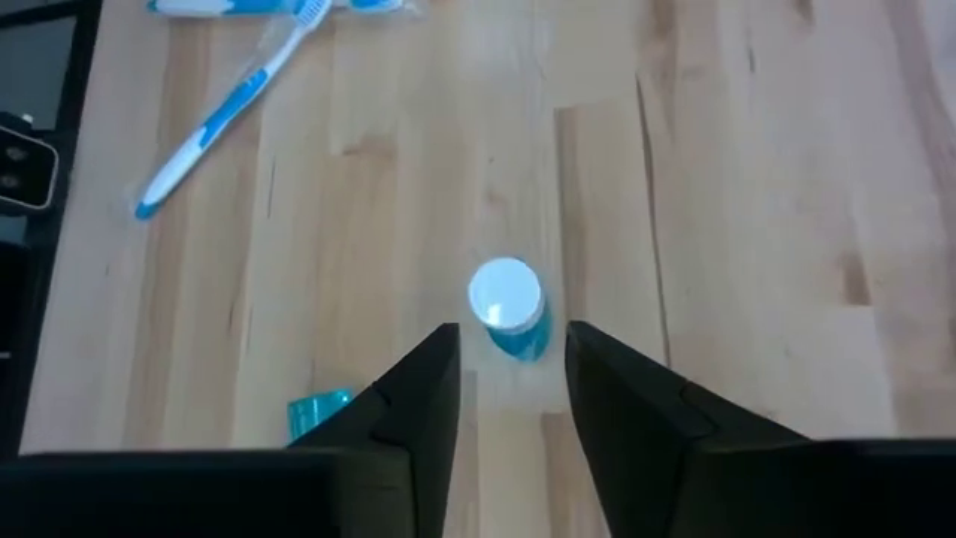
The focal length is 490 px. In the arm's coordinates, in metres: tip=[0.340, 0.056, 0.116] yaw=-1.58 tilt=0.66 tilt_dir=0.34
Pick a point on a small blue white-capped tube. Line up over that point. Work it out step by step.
Small blue white-capped tube: pixel (505, 292)
Spot straight below the gripper: (567, 370)
Gap right in the picture ≈ -0.011 m
Gap up in the picture ≈ 0.020 m
Picture right, in the arm's axes = (cos(yaw), sin(yaw)) = (cos(-1.58), sin(-1.58)) = (-0.009, -1.000)
Picture up, in the arm's axes = (-sin(yaw), cos(yaw)) = (1.000, -0.009)
Move = gap right × picture right + gap up × picture up = -0.011 × (-0.009, -1.000) + 0.020 × (1.000, -0.009) = (0.020, 0.011) m
New position = tip + move = (0.340, 0.056) + (0.020, 0.011) = (0.360, 0.067) m
Distance to move = √(0.020² + 0.011²) = 0.023 m
Lined up already (within 0.02 m)? 0.023 ≥ 0.02, so no
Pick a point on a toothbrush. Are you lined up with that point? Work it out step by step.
Toothbrush: pixel (247, 87)
Spot straight below the gripper: (567, 370)
Gap right in the picture ≈ -0.181 m
Gap up in the picture ≈ 0.166 m
Picture right, in the arm's axes = (cos(yaw), sin(yaw)) = (cos(-1.58), sin(-1.58)) = (-0.009, -1.000)
Picture up, in the arm's axes = (-sin(yaw), cos(yaw)) = (1.000, -0.009)
Move = gap right × picture right + gap up × picture up = -0.181 × (-0.009, -1.000) + 0.166 × (1.000, -0.009) = (0.168, 0.180) m
New position = tip + move = (0.340, 0.056) + (0.168, 0.180) = (0.508, 0.236) m
Distance to move = √(0.168² + 0.180²) = 0.246 m
Lined up (within 0.02 m)? 0.246 ≥ 0.02, so no
